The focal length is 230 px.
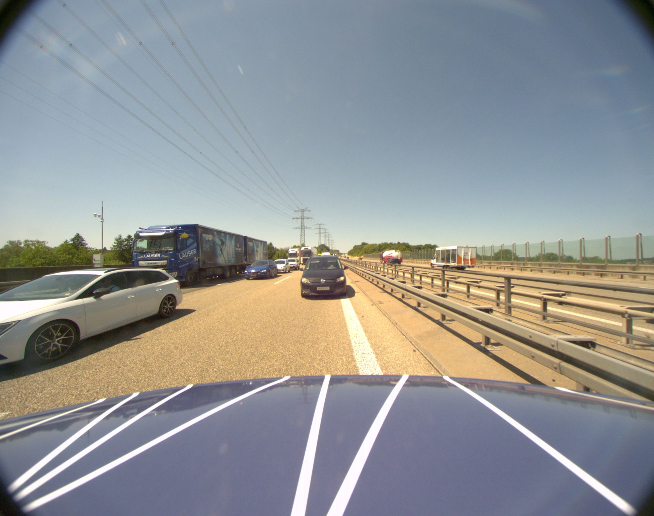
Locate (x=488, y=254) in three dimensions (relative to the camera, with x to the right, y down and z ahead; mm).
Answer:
(17443, -713, 24960)

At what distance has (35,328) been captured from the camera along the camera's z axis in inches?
136

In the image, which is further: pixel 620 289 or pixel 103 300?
pixel 620 289

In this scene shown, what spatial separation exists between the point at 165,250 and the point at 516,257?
37.3m

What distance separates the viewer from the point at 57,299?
5.00 meters

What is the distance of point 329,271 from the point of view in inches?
356

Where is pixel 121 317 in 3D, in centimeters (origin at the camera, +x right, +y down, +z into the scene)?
(-436, 120, 486)

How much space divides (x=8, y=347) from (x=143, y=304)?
2.30m

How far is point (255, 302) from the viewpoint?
348 inches

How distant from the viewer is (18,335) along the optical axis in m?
3.29

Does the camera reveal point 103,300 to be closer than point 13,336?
No

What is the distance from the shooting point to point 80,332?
406cm

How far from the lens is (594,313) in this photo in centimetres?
413

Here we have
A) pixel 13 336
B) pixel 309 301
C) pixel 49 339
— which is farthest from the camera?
pixel 309 301

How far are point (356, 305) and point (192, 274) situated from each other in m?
11.3

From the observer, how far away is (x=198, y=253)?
14.8 m

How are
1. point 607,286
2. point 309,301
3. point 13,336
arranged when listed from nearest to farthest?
point 13,336, point 309,301, point 607,286

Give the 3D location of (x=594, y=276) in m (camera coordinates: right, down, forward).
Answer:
(23.57, 1.44, 20.36)

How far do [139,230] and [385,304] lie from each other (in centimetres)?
1395

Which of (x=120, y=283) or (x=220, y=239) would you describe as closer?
(x=120, y=283)

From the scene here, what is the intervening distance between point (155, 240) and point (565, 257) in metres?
35.7

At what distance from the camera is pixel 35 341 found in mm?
3430

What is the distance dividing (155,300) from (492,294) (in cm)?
882
